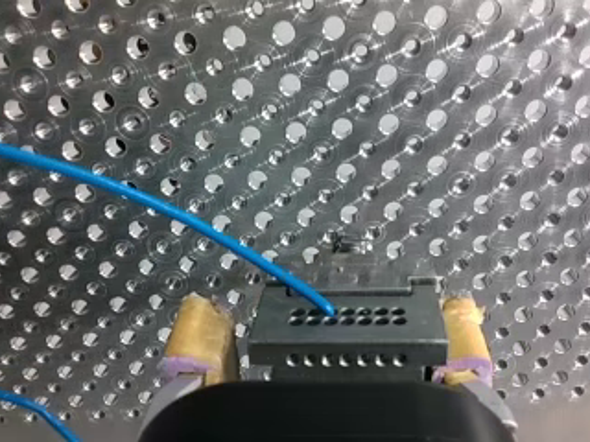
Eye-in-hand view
Query: The point at (135,306) and the point at (563,227): which of them is farther from the lens? Return JSON.
Result: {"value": "point at (135,306)"}
Query: The point at (59,236) is how far from the camera? Give it in inches. No need to be exact. Return JSON.
Result: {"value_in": 11}
Query: What's the distance between the point at (413,174) and the point at (174,229)? Give it in inches. No need to be exact. Return JSON.
Result: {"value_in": 4}
Query: distance from camera to the point at (198,58)? Give it in inches. No need to be exact. Return JSON.
Result: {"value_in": 9}
Query: Report the depth value at the point at (174,229). Give it in inches. No need to be exact. Return JSON.
Result: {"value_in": 10}
Query: how far away is the point at (135,306) from the point at (59,236)
Give it in inches. No need to be exact. Return JSON.
Result: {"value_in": 2}
Query: Distance of the point at (413,174) from the lens? Give it in inches. No need to be exact. Return JSON.
Result: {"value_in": 9}
Query: What is the distance between the camera and the point at (82,299)? Give it in inches. No need to be exact. Return JSON.
Result: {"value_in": 11}
